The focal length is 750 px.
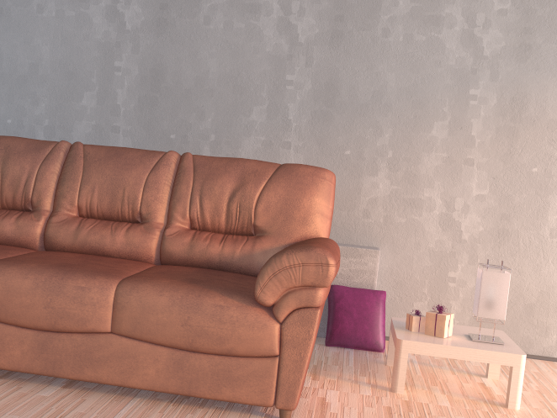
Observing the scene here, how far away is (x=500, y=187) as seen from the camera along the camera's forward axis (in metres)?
4.31

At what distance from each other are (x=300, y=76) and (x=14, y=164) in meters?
1.73

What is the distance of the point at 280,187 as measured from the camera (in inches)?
135

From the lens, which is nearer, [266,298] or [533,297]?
[266,298]

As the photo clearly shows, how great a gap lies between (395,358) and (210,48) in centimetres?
219

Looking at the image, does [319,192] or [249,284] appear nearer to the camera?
[249,284]

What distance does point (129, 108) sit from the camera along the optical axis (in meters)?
4.51

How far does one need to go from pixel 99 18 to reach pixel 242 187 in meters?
1.77

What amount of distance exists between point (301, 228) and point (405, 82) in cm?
141

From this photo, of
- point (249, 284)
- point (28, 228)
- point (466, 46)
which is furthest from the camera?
point (466, 46)

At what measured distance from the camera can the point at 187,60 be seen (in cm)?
446

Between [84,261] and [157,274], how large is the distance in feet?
1.14

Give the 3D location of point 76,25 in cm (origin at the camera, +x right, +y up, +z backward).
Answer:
(-123, 112, -452)

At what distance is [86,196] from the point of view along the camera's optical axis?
347cm

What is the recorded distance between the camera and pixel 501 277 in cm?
339

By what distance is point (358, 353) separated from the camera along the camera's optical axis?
397 centimetres

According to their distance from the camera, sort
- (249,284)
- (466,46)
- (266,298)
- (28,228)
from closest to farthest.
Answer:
(266,298) < (249,284) < (28,228) < (466,46)

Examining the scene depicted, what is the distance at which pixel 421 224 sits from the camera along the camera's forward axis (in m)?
4.36

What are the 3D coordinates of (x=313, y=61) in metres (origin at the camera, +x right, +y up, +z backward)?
(0.20, 0.86, -4.39)

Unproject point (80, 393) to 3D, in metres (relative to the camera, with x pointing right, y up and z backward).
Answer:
(-0.75, -0.70, -2.80)

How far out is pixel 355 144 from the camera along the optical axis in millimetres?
4379

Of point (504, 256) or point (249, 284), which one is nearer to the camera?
point (249, 284)

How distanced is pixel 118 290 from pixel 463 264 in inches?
90.0
